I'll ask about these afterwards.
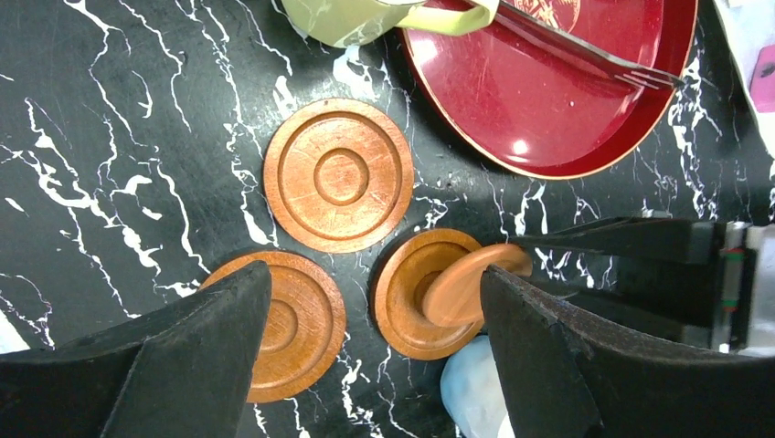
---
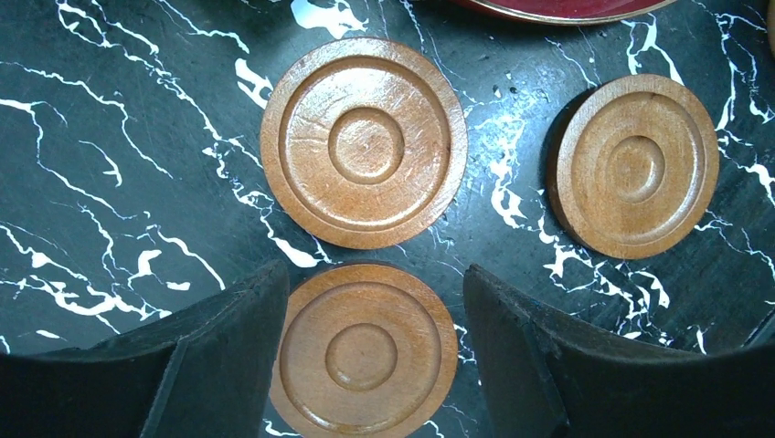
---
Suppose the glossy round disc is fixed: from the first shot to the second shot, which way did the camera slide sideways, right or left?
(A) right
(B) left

(B)

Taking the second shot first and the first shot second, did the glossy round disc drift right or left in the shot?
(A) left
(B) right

(A)

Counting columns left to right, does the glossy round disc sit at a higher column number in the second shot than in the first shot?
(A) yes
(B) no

(A)

